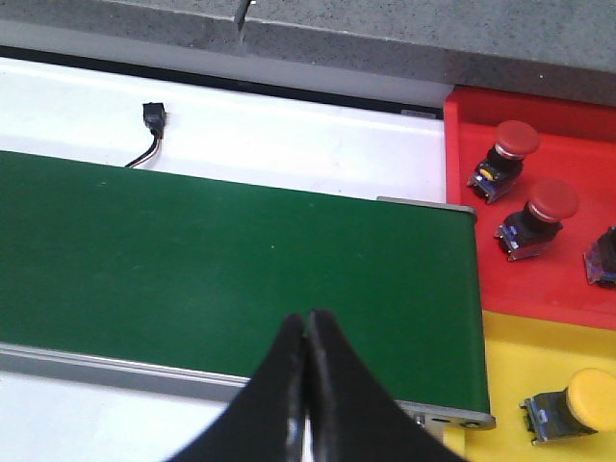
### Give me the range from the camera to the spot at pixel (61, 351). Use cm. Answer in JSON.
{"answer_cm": 29.8}

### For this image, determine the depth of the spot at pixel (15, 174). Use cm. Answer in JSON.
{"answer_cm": 36.7}

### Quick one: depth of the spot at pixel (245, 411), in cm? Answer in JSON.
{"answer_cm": 7.2}

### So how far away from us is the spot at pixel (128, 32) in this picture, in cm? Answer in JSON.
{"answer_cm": 48.0}

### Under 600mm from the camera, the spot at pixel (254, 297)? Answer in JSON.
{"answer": true}

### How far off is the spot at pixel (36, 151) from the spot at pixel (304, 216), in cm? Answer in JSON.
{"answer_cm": 29.5}

